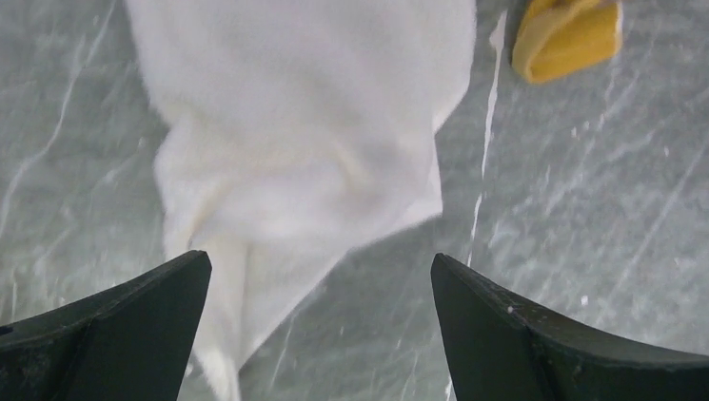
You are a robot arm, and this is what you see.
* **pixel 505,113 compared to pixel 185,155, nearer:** Pixel 185,155
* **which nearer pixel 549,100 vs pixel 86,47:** Pixel 86,47
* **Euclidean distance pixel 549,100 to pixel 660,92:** 9.6 cm
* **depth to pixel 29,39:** 17.9 cm
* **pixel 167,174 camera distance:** 21.4 cm
